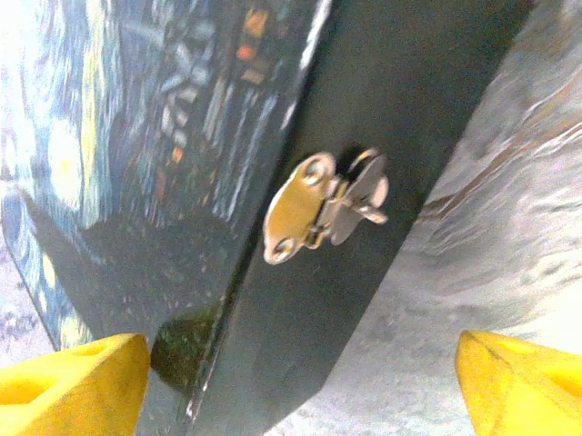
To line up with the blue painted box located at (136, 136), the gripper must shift left.
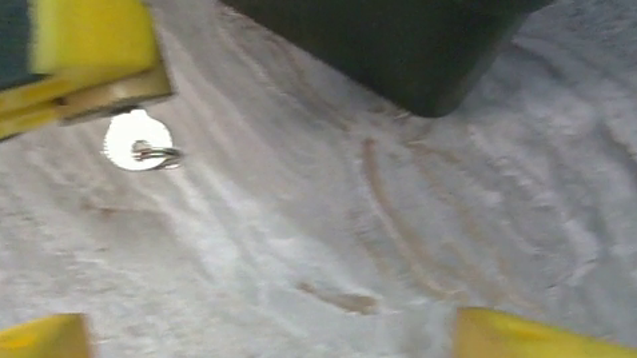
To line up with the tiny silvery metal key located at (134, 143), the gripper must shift left.
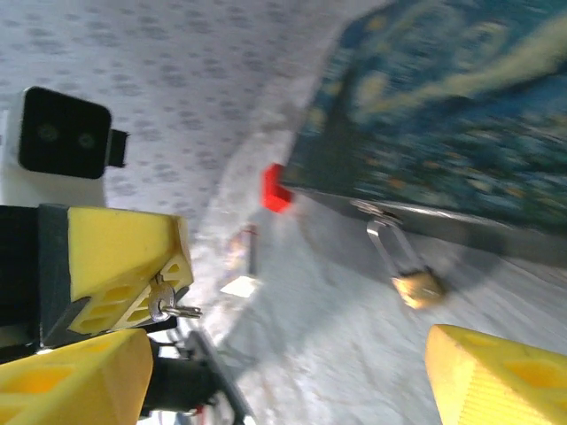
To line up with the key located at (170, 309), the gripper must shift left.
